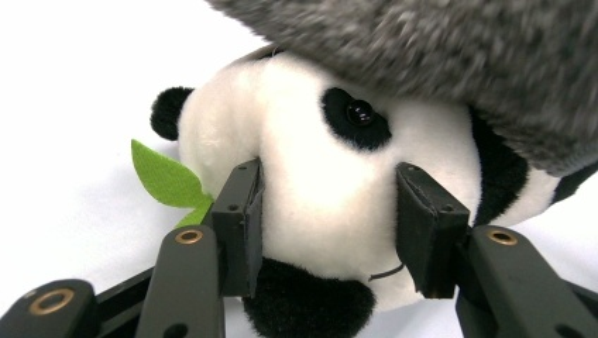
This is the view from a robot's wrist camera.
| which farther the plush seen at x=330, y=131 or the green felt leaf seen at x=171, y=182 | green felt leaf |
| length of the green felt leaf seen at x=171, y=182 (millimetres) | 31 |
